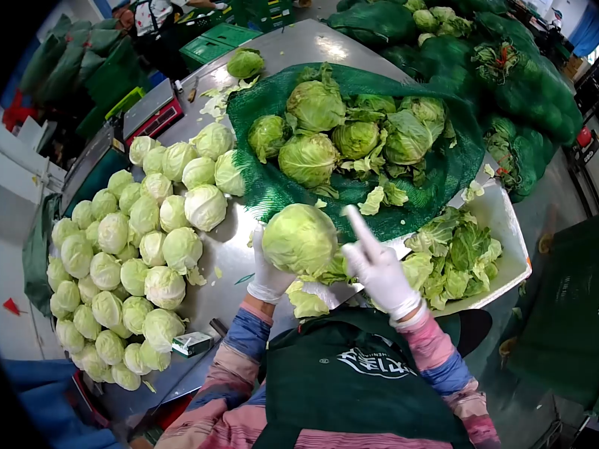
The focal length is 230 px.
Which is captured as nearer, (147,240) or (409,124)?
(409,124)

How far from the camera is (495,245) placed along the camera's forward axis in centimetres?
71.2

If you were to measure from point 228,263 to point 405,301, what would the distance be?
50.6 centimetres

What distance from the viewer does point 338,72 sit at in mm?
631

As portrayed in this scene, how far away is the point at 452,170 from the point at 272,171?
0.534 metres

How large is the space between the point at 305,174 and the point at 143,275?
1.823 ft

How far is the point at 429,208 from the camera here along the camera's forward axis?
54.4cm

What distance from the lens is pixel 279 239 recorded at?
12.07 inches

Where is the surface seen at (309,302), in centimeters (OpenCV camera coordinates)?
(2.2, 20.2, 57.2)

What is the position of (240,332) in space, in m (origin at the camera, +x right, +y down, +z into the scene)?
(-0.101, 0.178, 0.345)

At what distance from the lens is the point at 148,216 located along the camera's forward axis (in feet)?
1.869

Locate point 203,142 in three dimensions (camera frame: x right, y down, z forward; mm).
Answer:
(-304, -255, 644)

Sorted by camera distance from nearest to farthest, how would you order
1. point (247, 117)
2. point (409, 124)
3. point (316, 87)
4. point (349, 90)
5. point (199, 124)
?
1. point (316, 87)
2. point (409, 124)
3. point (349, 90)
4. point (247, 117)
5. point (199, 124)

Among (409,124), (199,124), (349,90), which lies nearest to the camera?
(409,124)

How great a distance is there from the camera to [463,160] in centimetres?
58.2

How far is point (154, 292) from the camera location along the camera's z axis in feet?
1.696

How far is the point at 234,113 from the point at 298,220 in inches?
17.19

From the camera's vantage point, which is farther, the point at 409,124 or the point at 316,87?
the point at 409,124

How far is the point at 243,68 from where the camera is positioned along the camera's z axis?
765 millimetres

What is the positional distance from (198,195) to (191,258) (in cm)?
17.3

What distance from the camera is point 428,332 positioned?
254 mm

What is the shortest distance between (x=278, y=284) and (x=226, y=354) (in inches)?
6.17

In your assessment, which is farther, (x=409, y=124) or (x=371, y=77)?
(x=371, y=77)
